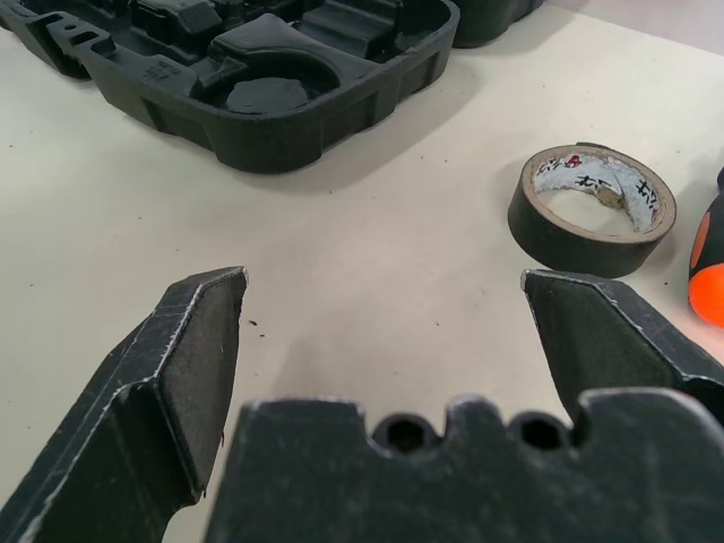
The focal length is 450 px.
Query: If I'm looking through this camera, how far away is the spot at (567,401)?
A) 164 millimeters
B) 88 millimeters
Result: B)
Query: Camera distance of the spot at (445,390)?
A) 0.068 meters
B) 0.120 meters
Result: B)
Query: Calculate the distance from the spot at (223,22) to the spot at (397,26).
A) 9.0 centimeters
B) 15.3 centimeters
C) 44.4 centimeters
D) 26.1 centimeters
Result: A)
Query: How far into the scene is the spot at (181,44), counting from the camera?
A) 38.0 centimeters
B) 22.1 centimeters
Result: B)
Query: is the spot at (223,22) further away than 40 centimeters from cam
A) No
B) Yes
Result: A)
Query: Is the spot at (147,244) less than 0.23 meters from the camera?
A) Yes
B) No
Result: A)
